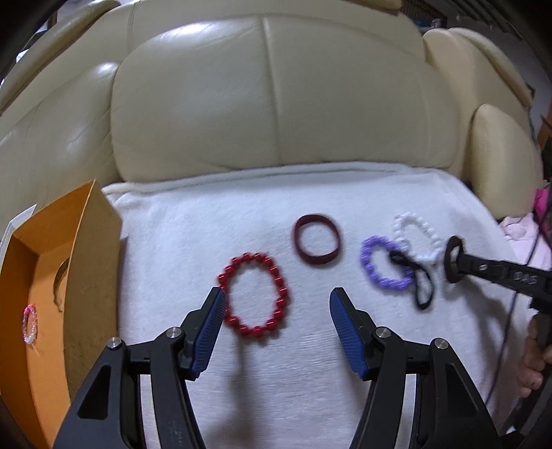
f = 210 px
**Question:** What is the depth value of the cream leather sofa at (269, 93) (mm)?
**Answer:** Estimated at 207 millimeters.

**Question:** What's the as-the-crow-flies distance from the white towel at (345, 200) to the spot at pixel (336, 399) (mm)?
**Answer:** Estimated: 194 millimeters.

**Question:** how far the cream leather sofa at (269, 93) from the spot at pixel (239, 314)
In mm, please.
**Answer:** About 232 millimeters, straight-line.

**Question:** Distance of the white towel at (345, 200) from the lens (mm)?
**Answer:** 226 millimeters, roughly.

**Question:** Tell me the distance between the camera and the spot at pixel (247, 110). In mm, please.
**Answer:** 213 millimeters from the camera.

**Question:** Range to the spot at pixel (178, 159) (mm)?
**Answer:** 231 millimeters or so.

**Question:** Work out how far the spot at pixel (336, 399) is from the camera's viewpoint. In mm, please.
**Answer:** 106 millimeters from the camera.

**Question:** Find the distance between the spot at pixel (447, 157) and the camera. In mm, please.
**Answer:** Close to 329 millimeters.

